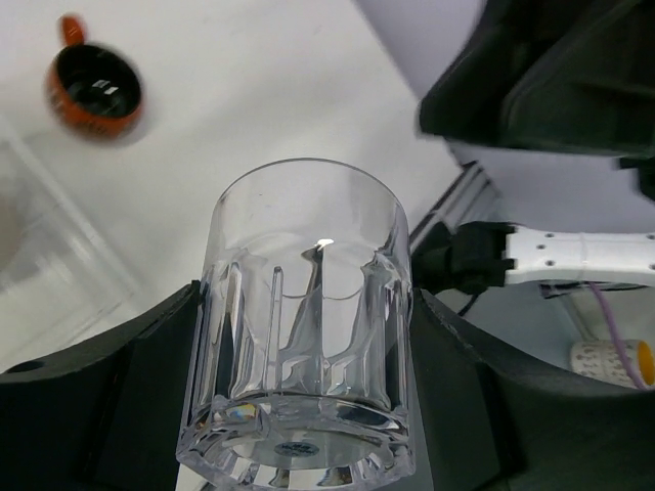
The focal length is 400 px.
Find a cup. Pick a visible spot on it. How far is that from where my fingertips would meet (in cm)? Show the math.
Where the fingertips would meet: pixel (310, 295), depth ≈ 14.9 cm
Cup: pixel (297, 396), depth ≈ 9.0 cm
Forward = object depth - fingertip depth = 9.0 - 14.9 = -5.9 cm
Right of the fingertips ≈ -0.1 cm
Down from the fingertips ≈ 1.6 cm
Straight-line distance = √(forward² + right² + down²) = √((-5.9)² + (-0.1)² + 1.6²) = 6.1 cm
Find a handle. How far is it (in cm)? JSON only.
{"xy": [74, 35], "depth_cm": 35.6}
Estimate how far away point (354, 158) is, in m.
0.594
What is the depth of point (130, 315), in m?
0.382
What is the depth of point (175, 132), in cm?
44.5
